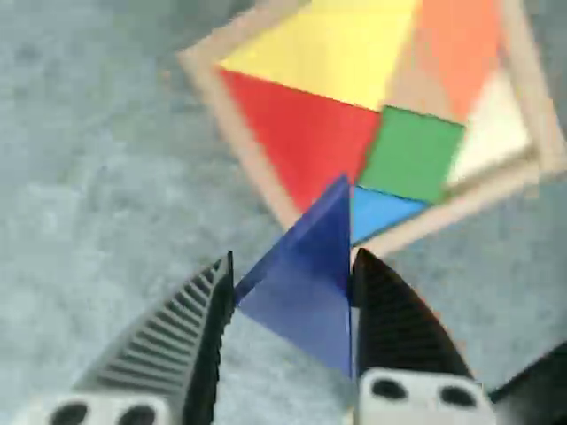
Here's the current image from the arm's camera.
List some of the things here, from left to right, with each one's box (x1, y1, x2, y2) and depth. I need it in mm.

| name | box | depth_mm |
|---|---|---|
| wooden puzzle tray | [179, 0, 567, 256] | 167 |
| yellow puzzle piece | [220, 0, 421, 111] | 159 |
| red triangle puzzle piece | [221, 69, 380, 212] | 171 |
| green square puzzle piece | [359, 106, 464, 203] | 172 |
| orange puzzle piece | [420, 0, 501, 120] | 156 |

